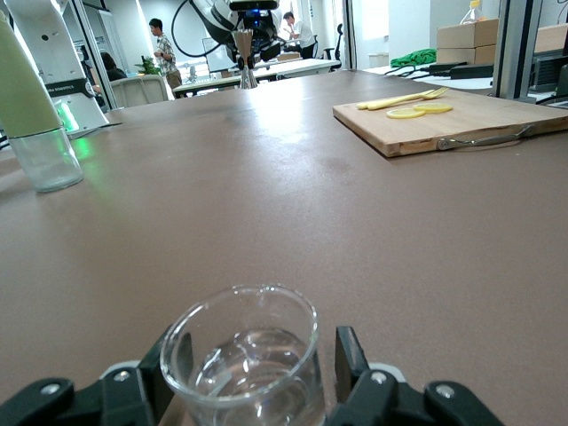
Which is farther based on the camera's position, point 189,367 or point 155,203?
point 155,203

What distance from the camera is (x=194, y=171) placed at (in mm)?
484

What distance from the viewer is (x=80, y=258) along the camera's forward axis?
294 mm

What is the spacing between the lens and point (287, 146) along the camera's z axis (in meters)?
0.530

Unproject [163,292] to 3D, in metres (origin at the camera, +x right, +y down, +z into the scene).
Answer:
(-0.083, 0.053, 0.232)

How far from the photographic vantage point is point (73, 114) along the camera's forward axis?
0.979 metres

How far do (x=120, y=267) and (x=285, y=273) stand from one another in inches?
5.41

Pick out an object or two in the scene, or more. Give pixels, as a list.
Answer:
- small clear glass (244, 364)

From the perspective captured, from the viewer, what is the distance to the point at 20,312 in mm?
234

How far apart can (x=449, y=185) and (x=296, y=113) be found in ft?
1.759

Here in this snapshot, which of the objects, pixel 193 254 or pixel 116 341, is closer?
pixel 116 341

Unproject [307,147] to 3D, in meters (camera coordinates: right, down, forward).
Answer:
(0.031, -0.098, 0.507)

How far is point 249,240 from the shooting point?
28.1 centimetres

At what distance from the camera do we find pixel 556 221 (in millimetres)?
238

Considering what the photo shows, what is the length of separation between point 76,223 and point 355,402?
14.75 inches

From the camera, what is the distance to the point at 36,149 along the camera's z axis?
483mm

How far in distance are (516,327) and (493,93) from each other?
1.845 feet
